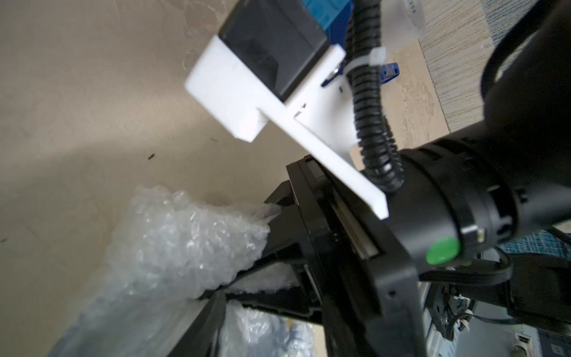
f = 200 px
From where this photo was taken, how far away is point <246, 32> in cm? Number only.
6.1

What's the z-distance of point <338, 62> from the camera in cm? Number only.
6.4

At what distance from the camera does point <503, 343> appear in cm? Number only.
42.9

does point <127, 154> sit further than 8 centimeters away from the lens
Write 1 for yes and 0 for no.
1

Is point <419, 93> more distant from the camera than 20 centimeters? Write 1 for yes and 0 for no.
1

